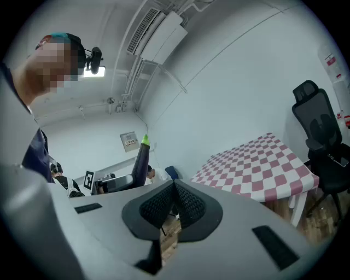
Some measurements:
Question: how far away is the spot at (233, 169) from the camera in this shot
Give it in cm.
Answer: about 62.3 centimeters

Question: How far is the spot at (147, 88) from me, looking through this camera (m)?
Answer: about 2.105 meters

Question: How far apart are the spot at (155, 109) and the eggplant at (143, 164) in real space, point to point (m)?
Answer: about 2.217 meters

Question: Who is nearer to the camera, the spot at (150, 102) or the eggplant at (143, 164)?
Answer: the eggplant at (143, 164)

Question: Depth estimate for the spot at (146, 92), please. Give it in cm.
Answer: about 221.4 centimeters

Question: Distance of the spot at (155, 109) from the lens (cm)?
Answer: about 217.8 centimeters

